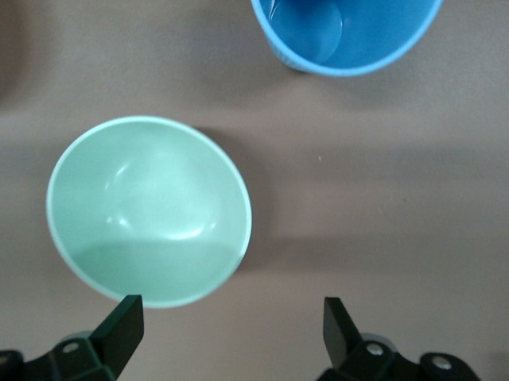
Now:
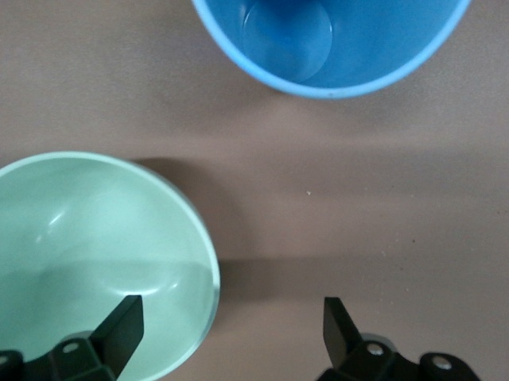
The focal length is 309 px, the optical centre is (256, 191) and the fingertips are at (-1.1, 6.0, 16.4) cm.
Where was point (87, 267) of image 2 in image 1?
[140, 213]
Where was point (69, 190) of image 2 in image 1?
[134, 148]
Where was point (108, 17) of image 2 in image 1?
[160, 11]
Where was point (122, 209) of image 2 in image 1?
[173, 166]
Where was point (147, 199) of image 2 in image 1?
[196, 159]
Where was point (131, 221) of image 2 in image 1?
[181, 177]
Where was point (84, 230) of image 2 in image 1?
[141, 182]
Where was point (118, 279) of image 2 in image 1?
[164, 224]
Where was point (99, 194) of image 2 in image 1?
[156, 152]
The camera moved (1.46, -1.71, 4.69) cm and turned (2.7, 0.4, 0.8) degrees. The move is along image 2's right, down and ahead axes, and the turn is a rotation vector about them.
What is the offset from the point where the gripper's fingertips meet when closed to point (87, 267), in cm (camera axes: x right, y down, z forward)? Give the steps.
Same point in image 1: (140, 213)
Lens distortion: small
Without the rotation = (140, 213) rotated by (-2.7, -0.4, -0.8) degrees = (137, 229)
Shift in x = 137 - 87 = 50 px
Pixels from centre = 137 - 256 = -119 px
Depth = (focal length · move right - pixels from centre · move ahead) / shift = (309 · 1.46 - (-119) · 4.69) / 50 = (451.14 - (-558.11)) / 50 = 1009.25 / 50 = 20.2 cm
Right of the camera ≈ -11.2 cm
Down from the camera ≈ 5.0 cm
Offset = (right, down, depth) - fingertips = (-11.2, 5.0, 20.2) - (-1.1, 6.0, 16.4) = (-10.1, -1.0, 3.8) cm
Between the fingers? no
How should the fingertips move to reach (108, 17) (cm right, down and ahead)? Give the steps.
Same point in image 1: (160, 11)
Lens distortion: small
Without the rotation = (160, 11) rotated by (-2.7, -0.4, -0.8) degrees = (158, 31)
Shift in x = 158 - 108 = 50 px
Pixels from centre = 158 - 256 = -98 px
Depth = (focal length · move right - pixels from centre · move ahead) / shift = (309 · 1.46 - (-98) · 4.69) / 50 = (451.14 - (-459.62)) / 50 = 910.76 / 50 = 18.2 cm
Right of the camera ≈ -8.8 cm
Down from the camera ≈ -10.4 cm
Offset = (right, down, depth) - fingertips = (-8.8, -10.4, 18.2) - (-1.1, 6.0, 16.4) = (-7.7, -16.4, 1.8) cm
Between the fingers? no
